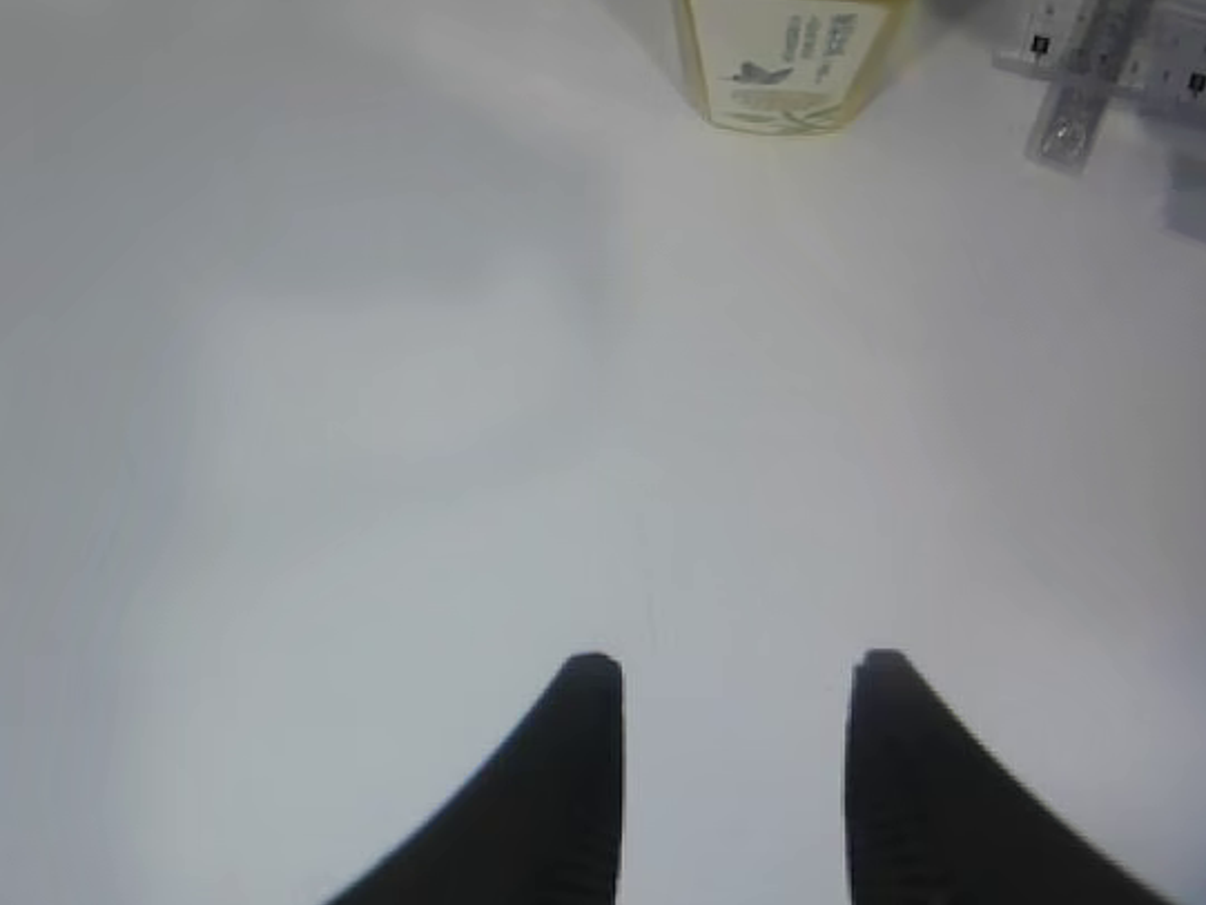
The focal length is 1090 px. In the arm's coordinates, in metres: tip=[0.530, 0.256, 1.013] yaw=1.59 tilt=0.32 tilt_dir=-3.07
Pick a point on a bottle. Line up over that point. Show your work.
Bottle: at (794, 32)
Going straight down, the gripper lands at: (734, 502)
Offset right in the picture ≈ 0.012 m
Offset up in the picture ≈ 0.121 m
Picture right, in the arm's axes = (cos(yaw), sin(yaw)) = (cos(1.59), sin(1.59)) = (-0.019, 1.000)
Picture up, in the arm's axes = (-sin(yaw), cos(yaw)) = (-1.000, -0.019)
Move = offset right × picture right + offset up × picture up = 0.012 × (-0.019, 1.000) + 0.121 × (-1.000, -0.019) = (-0.121, 0.010) m
New position = tip + move = (0.530, 0.256) + (-0.121, 0.010) = (0.409, 0.266) m
Distance to move = √((-0.121)² + 0.010²) = 0.121 m
Lined up before moving (within 0.02 m)? 0.121 ≥ 0.02, so no
